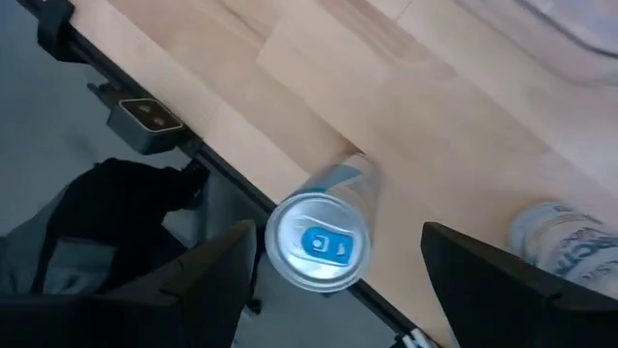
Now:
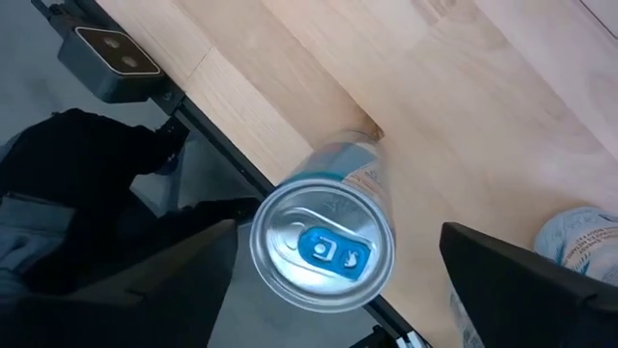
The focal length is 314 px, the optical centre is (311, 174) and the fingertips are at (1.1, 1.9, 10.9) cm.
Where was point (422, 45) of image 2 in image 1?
[387, 82]
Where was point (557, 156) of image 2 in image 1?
[517, 162]
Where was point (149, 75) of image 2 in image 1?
[174, 130]
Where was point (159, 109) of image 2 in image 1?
[184, 154]
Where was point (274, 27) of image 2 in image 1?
[269, 80]
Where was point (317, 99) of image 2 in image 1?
[307, 133]
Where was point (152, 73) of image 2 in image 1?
[176, 128]
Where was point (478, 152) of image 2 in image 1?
[448, 163]
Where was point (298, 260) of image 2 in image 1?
[302, 254]
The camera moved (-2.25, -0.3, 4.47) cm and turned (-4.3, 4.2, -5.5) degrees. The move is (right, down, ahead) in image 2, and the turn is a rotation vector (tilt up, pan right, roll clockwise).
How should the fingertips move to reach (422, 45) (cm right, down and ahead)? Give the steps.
Same point in image 1: (387, 82)
Lens distortion: small
Without the rotation = (387, 82) rotated by (4.3, -4.2, 5.5) degrees = (374, 64)
Parallax in x = 374 - 422 = -48 px
Pixels from centre = 374 - 311 = 63 px
Depth = (focal length * move right - pixels from centre * move ahead) / parallax = (314 * (-2.25) - 63 * 4.47) / (-48) = (-706.5 - 281.61) / (-48) = -988.11 / (-48) = 20.6 cm
Right of the camera = (x - centre x) * depth / focal length = (422 - 311) * 20.6 / 314 = 7.3 cm
Down from the camera = (y - centre y) * depth / focal length = (45 - 174) * 20.6 / 314 = -8.5 cm
Offset = (right, down, depth) - fingertips = (7.3, -8.5, 20.6) - (1.1, 1.9, 10.9) = (6.2, -10.4, 9.7) cm
Would closing now pinch that exact spot? no
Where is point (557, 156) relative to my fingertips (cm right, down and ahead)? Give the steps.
Same point in image 1: (517, 162)
Lens distortion: small
Without the rotation = (517, 162) rotated by (4.3, -4.2, 5.5) degrees = (487, 157)
Parallax in x = 487 - 557 = -70 px
Pixels from centre = 487 - 311 = 176 px
Depth = (focal length * move right - pixels from centre * move ahead) / parallax = (314 * (-2.25) - 176 * 4.47) / (-70) = (-706.5 - 786.72) / (-70) = -1493.22 / (-70) = 21.3 cm
Right of the camera ≈ 17.0 cm
Down from the camera ≈ -1.3 cm
Offset = (right, down, depth) - fingertips = (17.0, -1.3, 21.3) - (1.1, 1.9, 10.9) = (15.9, -3.2, 10.4) cm
Would closing now pinch that exact spot? no
